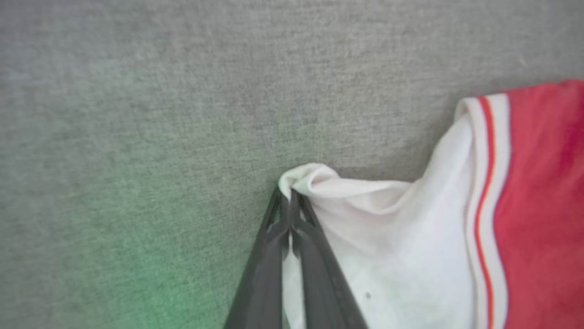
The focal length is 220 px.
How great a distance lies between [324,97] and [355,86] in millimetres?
13

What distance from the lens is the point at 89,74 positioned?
0.071 m

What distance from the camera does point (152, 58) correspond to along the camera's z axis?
0.073m

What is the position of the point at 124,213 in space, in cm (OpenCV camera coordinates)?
(-5.9, 2.0, 7.9)

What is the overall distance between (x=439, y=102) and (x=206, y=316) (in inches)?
5.11

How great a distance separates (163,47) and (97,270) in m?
0.085

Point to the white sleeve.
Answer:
(320, 178)

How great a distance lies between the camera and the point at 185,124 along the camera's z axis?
7.7 cm

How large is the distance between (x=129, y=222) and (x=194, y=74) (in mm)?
58

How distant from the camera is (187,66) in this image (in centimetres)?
7.5

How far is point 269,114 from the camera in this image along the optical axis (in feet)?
0.264

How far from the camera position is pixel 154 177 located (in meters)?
0.078

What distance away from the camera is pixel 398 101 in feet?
0.284

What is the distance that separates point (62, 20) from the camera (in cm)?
6.8

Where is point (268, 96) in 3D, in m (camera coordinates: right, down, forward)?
(-0.008, -0.021, 0.080)
